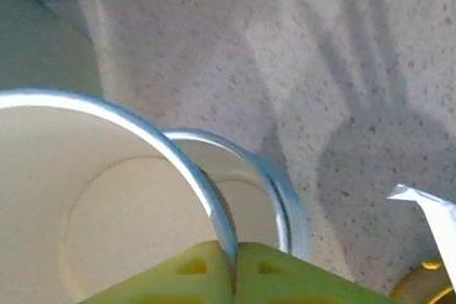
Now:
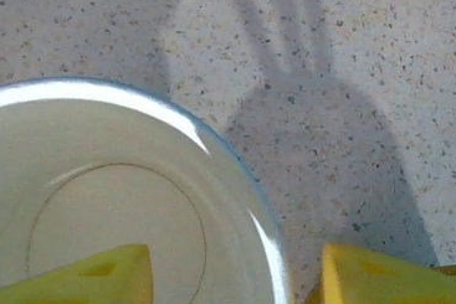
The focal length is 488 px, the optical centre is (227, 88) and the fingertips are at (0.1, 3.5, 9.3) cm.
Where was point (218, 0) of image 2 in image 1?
[309, 56]
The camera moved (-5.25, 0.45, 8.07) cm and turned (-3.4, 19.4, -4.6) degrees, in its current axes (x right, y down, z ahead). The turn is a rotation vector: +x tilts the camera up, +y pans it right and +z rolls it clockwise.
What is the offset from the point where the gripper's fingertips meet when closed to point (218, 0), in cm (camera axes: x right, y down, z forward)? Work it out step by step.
Same point in image 1: (309, 56)
Lens distortion: small
Without the rotation = (309, 56) rotated by (3.4, -19.4, 4.6) degrees = (146, 27)
Shift in x = 146 − 218 = -72 px
Pixels from centre = 146 − 227 = -81 px
Depth = (focal length × move right − pixels from centre × move ahead) / shift = (488 × (-5.25) − (-81) × 8.07) / (-72) = (-2562 − (-653.67)) / (-72) = -1908.33 / (-72) = 26.5 cm
Right of the camera = (x − centre x) × depth / focal length = (218 − 227) × 26.5 / 488 = -0.5 cm
Down from the camera = (y − centre y) × depth / focal length = (0 − 88) × 26.5 / 488 = -4.8 cm
Offset = (right, down, depth) − fingertips = (-0.5, -4.8, 26.5) − (0.1, 3.5, 9.3) = (-0.6, -8.3, 17.2) cm
Would the fingertips close on that exact spot? no
